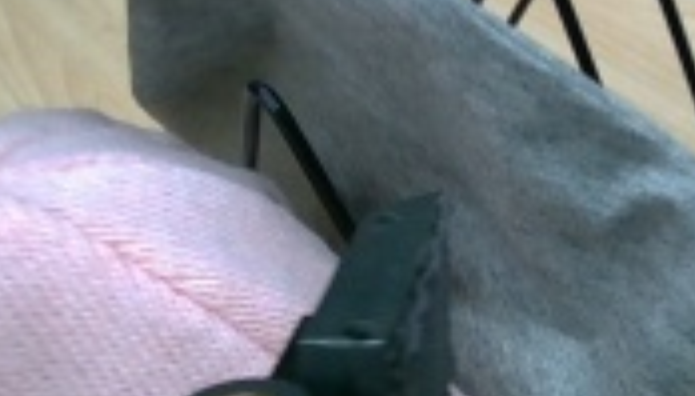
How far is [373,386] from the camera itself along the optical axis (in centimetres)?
7.3

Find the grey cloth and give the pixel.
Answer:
[573,226]

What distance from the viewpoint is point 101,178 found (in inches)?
5.27

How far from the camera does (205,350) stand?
123 mm

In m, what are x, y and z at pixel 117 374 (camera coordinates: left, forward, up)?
(0.029, 0.122, -0.023)

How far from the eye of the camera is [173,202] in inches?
5.25

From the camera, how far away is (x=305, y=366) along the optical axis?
0.246 feet

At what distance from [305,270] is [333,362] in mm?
61

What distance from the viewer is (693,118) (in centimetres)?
35.8

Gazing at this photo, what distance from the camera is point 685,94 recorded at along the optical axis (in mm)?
368

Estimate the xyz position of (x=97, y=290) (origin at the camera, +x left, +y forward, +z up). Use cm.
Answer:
(3.1, 12.2, -1.2)

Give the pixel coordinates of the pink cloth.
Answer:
[69, 310]

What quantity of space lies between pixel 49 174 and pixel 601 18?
331 mm

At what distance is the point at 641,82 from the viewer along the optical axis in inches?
14.85

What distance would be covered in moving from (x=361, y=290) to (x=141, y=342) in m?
0.049
